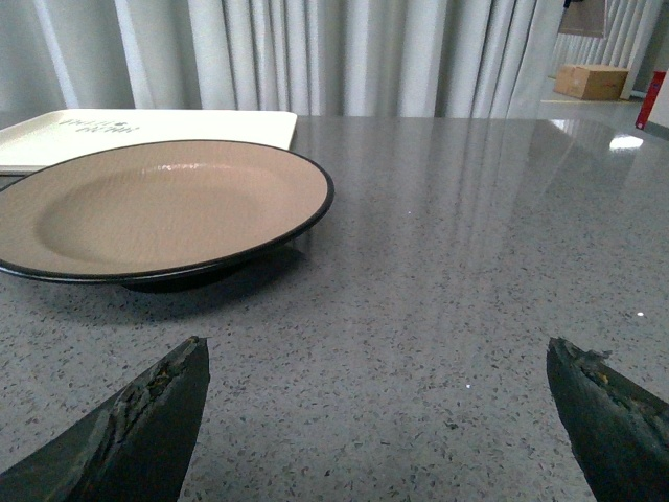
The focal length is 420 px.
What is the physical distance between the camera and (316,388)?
0.196 metres

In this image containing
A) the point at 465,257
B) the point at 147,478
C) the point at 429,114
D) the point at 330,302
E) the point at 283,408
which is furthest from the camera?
the point at 429,114

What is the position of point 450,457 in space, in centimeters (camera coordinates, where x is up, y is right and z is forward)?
(-8.1, 4.6, 16.6)

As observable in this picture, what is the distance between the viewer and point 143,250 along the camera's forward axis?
26.0cm

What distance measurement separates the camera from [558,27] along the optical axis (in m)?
0.658

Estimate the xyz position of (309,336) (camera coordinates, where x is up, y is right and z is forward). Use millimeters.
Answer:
(-44, -14, 227)

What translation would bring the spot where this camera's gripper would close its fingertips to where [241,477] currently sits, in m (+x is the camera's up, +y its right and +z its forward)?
(-0.062, -0.043, 0.058)

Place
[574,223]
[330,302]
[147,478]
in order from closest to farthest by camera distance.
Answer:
1. [147,478]
2. [330,302]
3. [574,223]

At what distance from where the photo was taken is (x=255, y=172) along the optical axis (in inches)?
13.60

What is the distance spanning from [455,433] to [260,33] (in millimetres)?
630

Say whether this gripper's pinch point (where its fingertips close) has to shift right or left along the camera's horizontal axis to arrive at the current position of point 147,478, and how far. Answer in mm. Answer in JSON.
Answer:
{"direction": "left", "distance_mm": 42}

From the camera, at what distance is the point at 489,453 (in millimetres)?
168

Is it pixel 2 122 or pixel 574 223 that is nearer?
pixel 574 223

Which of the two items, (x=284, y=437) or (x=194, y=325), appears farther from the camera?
(x=194, y=325)

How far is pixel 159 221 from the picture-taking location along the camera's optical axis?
11.67 inches

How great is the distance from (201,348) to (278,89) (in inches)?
25.89

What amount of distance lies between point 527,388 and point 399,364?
0.061 metres

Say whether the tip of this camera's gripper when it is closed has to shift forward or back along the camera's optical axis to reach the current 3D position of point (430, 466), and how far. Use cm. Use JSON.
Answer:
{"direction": "forward", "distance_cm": 6.3}

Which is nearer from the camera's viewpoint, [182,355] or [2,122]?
[182,355]

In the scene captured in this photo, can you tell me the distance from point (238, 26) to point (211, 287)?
1.670ft

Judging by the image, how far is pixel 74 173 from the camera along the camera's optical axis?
31.2 cm

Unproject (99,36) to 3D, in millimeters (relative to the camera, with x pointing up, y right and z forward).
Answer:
(344, -368, 645)

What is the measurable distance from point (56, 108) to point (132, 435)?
0.842 m

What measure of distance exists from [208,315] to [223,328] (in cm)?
1.6

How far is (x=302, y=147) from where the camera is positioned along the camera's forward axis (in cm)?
54.1

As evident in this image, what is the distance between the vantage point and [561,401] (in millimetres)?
94

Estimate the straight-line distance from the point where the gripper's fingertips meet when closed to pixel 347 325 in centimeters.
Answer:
13.7
